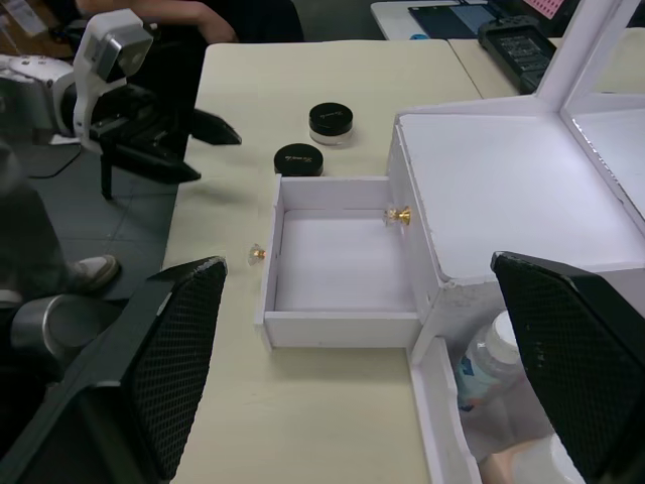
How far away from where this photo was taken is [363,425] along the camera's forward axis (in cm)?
27.8

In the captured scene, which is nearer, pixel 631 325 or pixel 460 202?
pixel 631 325

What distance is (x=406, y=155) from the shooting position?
0.933ft

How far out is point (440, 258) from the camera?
0.732 ft

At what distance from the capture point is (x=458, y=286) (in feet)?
0.696

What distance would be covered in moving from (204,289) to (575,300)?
7.4 cm

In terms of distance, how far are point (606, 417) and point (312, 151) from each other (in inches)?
15.06

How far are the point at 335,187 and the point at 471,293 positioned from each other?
17.3 cm

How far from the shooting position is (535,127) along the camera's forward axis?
11.88 inches

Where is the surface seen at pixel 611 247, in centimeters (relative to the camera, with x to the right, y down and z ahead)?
(16.6, 0.6, 22.6)

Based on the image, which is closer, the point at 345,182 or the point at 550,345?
the point at 550,345

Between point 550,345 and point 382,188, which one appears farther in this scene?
point 382,188

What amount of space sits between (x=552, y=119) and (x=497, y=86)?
0.294 m

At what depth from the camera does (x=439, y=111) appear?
30.9 cm

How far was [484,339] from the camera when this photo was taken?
218 mm

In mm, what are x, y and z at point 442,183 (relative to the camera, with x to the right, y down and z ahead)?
(79, -36, 263)

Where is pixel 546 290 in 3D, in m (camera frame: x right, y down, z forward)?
(0.045, 0.011, 0.079)

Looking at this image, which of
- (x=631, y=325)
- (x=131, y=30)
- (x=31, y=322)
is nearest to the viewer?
(x=631, y=325)

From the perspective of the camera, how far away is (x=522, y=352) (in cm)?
8.9

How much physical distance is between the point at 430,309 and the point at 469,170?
10.2 cm

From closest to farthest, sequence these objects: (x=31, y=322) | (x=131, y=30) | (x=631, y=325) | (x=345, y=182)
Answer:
(x=631, y=325), (x=131, y=30), (x=345, y=182), (x=31, y=322)

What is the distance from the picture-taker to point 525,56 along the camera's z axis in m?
0.574

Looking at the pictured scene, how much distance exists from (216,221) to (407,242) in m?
0.199
